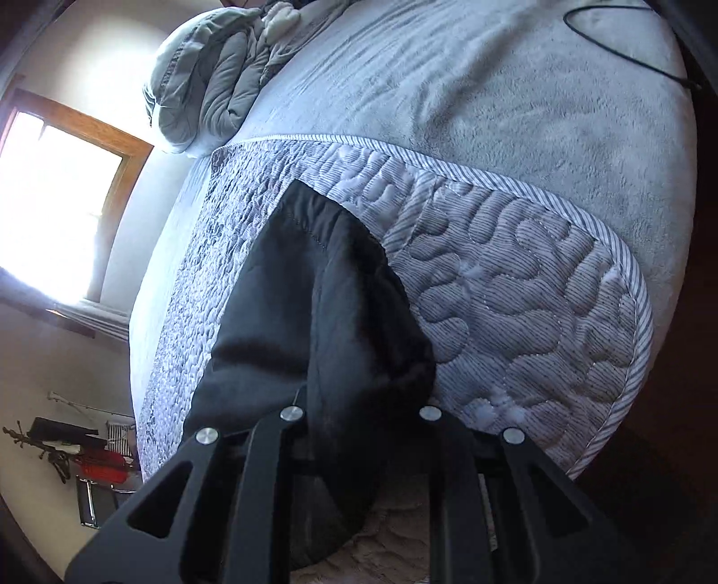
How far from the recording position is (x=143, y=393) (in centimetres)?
79.3

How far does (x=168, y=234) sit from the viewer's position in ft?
3.558

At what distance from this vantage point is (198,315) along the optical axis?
40.0 cm

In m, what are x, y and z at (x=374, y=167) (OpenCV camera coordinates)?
(0.010, -0.097, 0.193)

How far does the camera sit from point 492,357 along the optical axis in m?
0.111

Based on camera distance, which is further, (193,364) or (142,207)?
(142,207)

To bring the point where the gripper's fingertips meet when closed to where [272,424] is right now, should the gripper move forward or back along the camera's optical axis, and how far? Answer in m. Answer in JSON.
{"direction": "back", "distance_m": 0.055}

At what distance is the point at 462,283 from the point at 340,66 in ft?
1.347

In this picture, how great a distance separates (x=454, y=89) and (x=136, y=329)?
5.573 ft

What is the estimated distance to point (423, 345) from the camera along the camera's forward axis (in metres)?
0.123

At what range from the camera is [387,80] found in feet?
0.734

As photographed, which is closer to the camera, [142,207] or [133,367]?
[133,367]

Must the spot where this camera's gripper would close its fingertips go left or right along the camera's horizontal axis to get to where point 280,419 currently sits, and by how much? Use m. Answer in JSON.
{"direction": "left", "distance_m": 0.026}

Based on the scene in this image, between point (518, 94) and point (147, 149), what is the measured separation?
2.218m

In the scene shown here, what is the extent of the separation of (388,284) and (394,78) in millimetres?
231

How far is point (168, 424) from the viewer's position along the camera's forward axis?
445mm

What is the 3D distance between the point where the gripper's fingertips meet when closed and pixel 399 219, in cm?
9.7

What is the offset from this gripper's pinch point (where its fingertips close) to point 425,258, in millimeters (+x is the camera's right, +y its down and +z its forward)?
(35, -58, 22)

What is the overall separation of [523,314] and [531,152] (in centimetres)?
9.5

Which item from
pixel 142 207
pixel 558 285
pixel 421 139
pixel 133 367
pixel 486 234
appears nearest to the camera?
pixel 558 285

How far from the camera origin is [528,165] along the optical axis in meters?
0.121

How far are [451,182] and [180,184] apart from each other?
211.6 cm

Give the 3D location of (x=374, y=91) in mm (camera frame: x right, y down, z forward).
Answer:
(14, -213, 230)

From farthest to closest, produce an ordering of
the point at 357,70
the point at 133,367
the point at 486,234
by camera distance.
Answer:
the point at 133,367, the point at 357,70, the point at 486,234

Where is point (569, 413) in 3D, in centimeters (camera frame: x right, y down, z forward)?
(8.6, 4.8, 8.3)

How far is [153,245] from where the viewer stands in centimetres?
164.1

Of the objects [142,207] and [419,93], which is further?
[142,207]
